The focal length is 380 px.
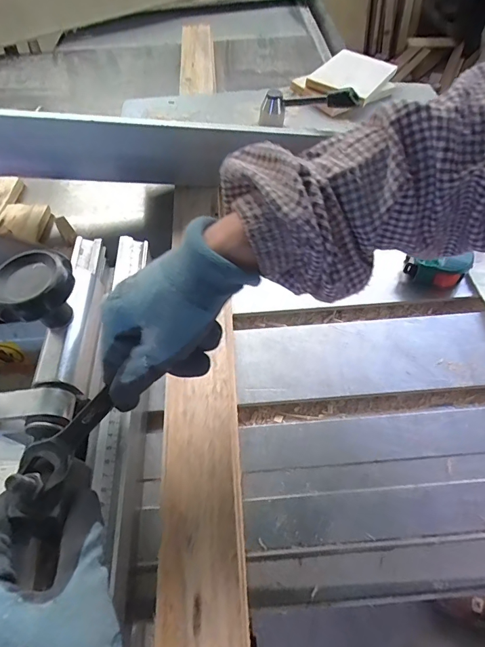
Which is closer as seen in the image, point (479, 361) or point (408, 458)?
point (408, 458)

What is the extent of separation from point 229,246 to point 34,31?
0.939 meters

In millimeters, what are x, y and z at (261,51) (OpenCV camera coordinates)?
(39, -570, 803)

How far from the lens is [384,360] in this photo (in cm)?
39.9

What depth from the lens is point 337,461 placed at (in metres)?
0.343

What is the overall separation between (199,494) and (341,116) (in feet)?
1.671

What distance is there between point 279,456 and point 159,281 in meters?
0.203

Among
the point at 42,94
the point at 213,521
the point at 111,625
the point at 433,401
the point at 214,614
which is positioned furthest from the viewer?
the point at 42,94

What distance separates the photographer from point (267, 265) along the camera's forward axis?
23.8cm

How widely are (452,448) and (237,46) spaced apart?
33.90 inches

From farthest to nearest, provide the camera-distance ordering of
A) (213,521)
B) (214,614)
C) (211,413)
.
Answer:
1. (211,413)
2. (213,521)
3. (214,614)

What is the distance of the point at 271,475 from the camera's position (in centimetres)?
33.9

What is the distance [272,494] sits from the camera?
33.0 centimetres

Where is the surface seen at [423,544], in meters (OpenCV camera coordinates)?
(0.145, 0.176, 0.306)

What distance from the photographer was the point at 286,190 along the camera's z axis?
215mm

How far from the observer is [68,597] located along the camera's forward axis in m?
0.206

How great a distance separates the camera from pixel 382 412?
15.02 inches

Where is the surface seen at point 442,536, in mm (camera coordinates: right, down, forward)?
(161, 171, 308)

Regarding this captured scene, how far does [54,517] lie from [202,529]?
0.349ft

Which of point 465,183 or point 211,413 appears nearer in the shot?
point 465,183

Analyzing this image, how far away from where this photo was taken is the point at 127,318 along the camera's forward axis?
23.9 cm

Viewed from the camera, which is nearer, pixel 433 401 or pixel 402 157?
pixel 402 157

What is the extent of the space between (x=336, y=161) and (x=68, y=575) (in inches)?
11.34
